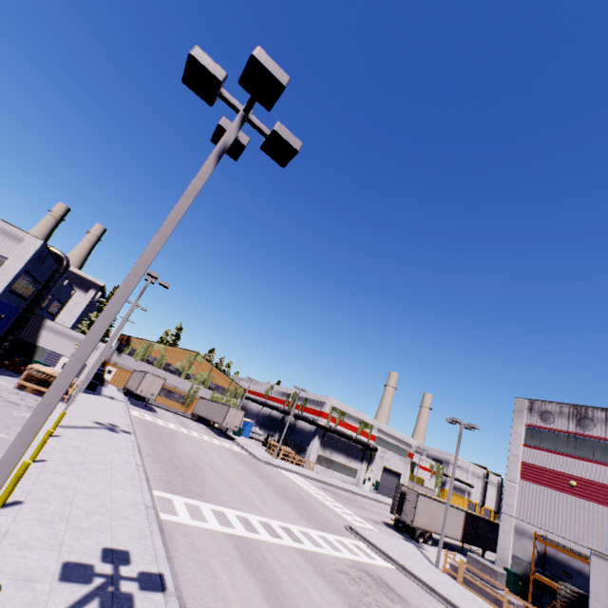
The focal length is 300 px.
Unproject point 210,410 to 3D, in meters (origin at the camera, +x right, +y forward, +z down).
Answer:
(-14.73, 47.84, 16.82)

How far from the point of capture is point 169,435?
93.8 feet

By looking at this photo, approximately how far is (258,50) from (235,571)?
571 inches

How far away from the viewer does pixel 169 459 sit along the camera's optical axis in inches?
816

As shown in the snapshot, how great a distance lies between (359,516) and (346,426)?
22142 mm

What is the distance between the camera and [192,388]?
54594 millimetres

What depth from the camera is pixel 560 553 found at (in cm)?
2209

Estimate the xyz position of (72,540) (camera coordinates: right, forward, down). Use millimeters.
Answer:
(-6195, 8141, 6322)

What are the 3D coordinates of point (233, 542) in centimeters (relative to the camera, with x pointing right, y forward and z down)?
(-291, 1251, 983)

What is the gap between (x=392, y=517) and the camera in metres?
35.9

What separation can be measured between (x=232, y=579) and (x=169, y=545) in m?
2.39

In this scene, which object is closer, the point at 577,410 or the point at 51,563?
the point at 51,563

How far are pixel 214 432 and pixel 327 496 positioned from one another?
19.7 m

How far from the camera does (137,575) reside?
785cm

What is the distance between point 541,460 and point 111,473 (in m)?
31.5

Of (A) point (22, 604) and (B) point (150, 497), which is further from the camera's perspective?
(B) point (150, 497)

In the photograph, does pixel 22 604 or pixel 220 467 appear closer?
pixel 22 604

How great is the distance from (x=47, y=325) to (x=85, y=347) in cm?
3324

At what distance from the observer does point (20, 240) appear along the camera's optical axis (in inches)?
899

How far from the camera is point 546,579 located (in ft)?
67.6

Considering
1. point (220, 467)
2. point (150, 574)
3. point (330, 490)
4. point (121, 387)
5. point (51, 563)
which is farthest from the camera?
point (121, 387)

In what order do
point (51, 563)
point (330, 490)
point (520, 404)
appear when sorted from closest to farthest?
point (51, 563)
point (520, 404)
point (330, 490)

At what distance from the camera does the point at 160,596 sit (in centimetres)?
746
